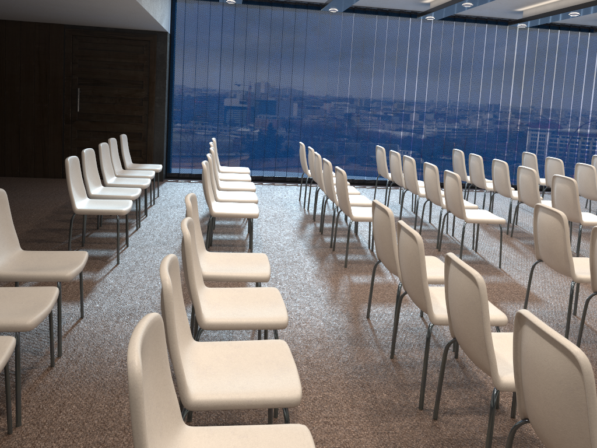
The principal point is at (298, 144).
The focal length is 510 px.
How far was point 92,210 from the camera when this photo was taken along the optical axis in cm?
444

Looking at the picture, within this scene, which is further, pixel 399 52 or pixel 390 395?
pixel 399 52

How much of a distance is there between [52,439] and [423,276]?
6.10ft

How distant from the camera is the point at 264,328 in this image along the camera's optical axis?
246cm

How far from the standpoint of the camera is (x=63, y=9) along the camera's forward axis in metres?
6.37

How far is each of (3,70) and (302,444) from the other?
8.14 m

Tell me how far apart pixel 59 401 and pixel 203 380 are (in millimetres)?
1043

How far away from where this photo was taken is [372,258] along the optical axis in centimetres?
505

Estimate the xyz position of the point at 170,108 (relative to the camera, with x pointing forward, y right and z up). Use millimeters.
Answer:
(8604, -2155, 620)

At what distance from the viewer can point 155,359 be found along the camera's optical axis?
153 centimetres

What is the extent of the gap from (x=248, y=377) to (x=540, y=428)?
104 centimetres

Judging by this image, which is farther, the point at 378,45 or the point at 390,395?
the point at 378,45

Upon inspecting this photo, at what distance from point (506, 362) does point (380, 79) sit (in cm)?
720

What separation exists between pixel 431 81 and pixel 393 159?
9.75ft

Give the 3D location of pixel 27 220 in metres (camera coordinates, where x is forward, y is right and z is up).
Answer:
(5.69, -3.02, -0.84)

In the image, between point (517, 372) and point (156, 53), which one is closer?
point (517, 372)

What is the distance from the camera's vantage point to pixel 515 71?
9.37 metres

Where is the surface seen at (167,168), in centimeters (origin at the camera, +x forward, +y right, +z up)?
(882, -227, -41)

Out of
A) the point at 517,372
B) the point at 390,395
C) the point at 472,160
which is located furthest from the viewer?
the point at 472,160

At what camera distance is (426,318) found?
3726 mm

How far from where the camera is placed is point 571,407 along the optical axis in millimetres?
1483

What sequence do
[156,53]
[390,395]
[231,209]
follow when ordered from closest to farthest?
1. [390,395]
2. [231,209]
3. [156,53]

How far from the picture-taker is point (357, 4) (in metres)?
8.68
